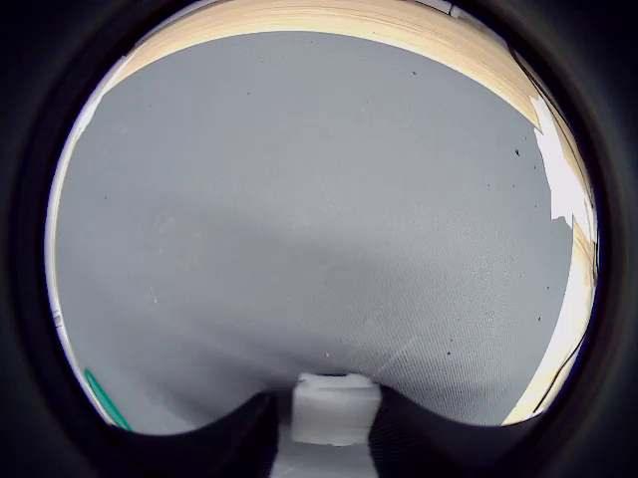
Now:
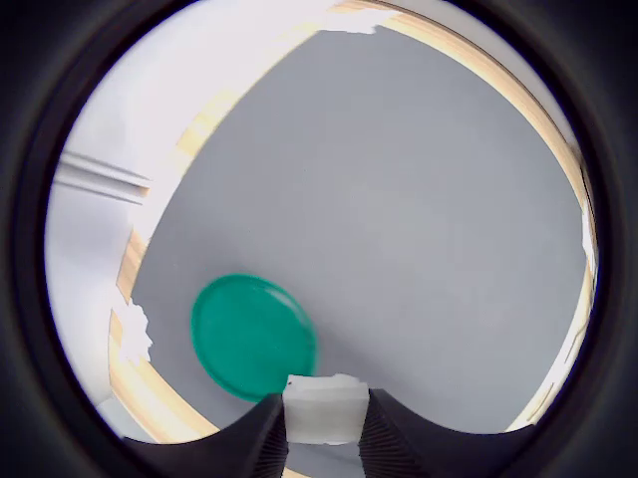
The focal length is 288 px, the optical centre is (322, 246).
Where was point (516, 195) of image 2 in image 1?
[138, 263]
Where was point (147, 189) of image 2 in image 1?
[59, 316]
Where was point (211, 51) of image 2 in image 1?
out of view
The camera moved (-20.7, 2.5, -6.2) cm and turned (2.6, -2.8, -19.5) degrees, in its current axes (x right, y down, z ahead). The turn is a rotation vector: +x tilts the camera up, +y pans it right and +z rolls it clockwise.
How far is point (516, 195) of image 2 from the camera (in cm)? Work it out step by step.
Match in image 1: (138, 263)
Lens distortion: too large to triangulate
Depth by eye: about 14.8 cm
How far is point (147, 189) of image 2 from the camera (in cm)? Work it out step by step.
Match in image 1: (59, 316)
Lens distortion: too large to triangulate
Depth by eye: about 18.2 cm
